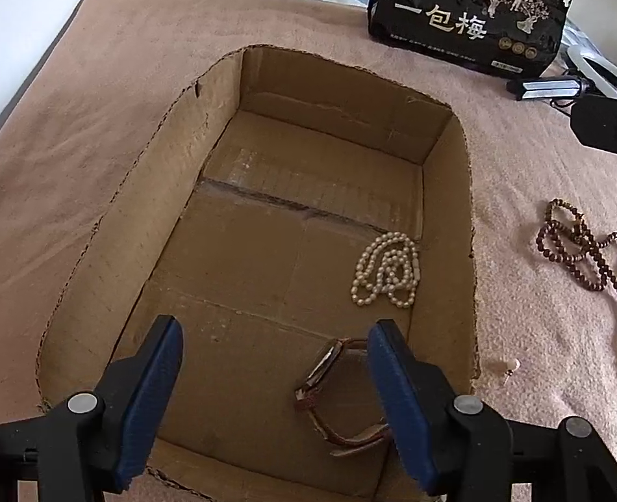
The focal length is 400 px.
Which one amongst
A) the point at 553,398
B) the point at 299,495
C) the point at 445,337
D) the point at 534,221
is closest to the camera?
the point at 299,495

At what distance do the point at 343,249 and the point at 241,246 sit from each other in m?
0.063

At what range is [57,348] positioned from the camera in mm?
139

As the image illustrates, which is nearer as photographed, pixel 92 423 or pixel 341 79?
pixel 92 423

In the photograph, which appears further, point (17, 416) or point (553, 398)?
point (553, 398)

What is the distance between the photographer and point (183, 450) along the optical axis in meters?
0.166

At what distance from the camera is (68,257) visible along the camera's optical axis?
0.214 m

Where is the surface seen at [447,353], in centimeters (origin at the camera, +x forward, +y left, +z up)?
(18.3, -6.8, -5.0)

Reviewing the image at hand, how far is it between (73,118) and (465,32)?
0.412 m

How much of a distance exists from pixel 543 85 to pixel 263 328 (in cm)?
44.7

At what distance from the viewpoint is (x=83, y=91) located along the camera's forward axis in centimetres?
29.0

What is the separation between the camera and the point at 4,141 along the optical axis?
0.246 metres

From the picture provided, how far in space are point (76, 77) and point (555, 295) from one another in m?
0.448

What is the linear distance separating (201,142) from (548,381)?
0.286m

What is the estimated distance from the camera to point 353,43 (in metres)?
0.401

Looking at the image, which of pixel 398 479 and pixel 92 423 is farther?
pixel 398 479

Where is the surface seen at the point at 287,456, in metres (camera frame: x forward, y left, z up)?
(0.181, 0.009, -0.102)

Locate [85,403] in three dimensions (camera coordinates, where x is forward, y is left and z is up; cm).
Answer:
(7.1, 4.6, -3.3)

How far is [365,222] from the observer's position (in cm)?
26.1

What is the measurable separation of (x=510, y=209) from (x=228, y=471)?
0.930 ft

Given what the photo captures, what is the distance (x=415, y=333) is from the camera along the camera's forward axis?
0.222 meters

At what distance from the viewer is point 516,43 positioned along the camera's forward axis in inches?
14.95

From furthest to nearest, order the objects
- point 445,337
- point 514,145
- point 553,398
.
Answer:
point 514,145 → point 553,398 → point 445,337
